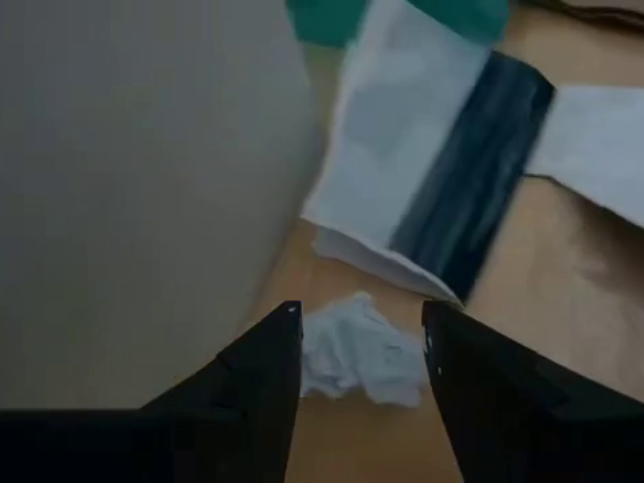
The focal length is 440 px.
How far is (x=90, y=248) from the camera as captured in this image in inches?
3.96

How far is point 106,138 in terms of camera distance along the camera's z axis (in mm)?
95

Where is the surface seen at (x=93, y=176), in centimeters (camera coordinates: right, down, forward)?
(-5.0, -1.4, 9.5)

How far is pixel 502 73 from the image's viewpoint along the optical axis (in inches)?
6.10

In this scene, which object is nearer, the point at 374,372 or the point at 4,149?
the point at 4,149

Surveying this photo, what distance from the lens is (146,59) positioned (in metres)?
0.098

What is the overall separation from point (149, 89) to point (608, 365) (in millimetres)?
135

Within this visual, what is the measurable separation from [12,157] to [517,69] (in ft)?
0.509

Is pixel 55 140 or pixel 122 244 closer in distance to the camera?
pixel 55 140

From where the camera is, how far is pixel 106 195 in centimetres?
10.0

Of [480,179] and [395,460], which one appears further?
[480,179]

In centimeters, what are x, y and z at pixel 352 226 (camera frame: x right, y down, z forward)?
(0.9, -0.5, 13.4)

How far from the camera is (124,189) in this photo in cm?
10.3

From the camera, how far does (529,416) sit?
61 mm

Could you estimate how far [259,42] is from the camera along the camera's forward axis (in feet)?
0.418

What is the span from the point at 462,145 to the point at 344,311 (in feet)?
0.225

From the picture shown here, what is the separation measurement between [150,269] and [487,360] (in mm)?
88

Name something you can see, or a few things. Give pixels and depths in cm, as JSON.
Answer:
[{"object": "wooden table", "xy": [593, 309], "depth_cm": 12.1}, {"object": "small crumpled white paper scrap", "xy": [358, 362], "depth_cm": 11.9}, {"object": "white bin wall", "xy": [83, 188], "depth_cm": 9.4}]
